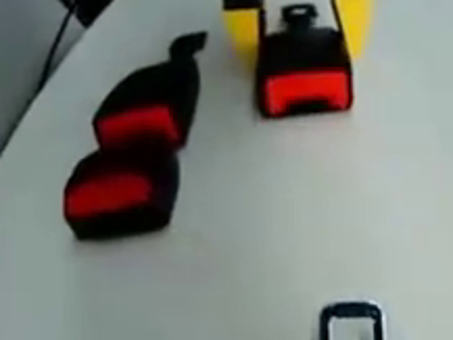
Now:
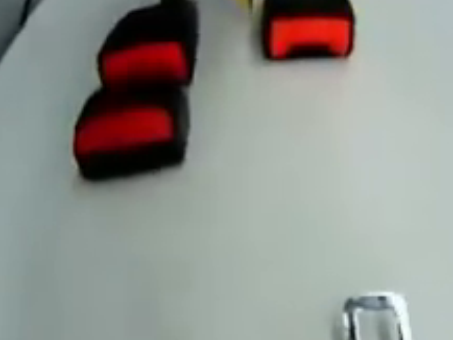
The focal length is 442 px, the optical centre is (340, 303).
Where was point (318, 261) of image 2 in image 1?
[295, 329]
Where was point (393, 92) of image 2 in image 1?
[392, 143]
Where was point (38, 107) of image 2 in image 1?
[49, 167]
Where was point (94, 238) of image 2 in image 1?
[85, 300]
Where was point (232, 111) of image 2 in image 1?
[225, 171]
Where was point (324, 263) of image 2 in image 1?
[301, 331]
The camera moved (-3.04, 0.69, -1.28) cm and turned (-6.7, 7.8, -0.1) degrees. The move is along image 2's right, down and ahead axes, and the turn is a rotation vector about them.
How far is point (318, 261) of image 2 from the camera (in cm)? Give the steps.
In image 1: (295, 329)
Lens distortion: small
Corrected for the turn = (295, 329) rotated by (6.7, -7.8, 0.1) degrees = (233, 277)
Parallax in x = 233 - 318 = -85 px
Pixels from centre = 233 - 340 = -107 px
Depth = (focal length · move right - pixels from centre · move ahead) / parallax = (442 · (-3.04) - (-107) · (-1.28)) / (-85) = (-1343.68 - 136.96) / (-85) = -1480.64 / (-85) = 17.4 cm
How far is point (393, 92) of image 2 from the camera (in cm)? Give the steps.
In image 1: (392, 143)
Lens distortion: too large to triangulate
Depth by eye ≈ 21.8 cm
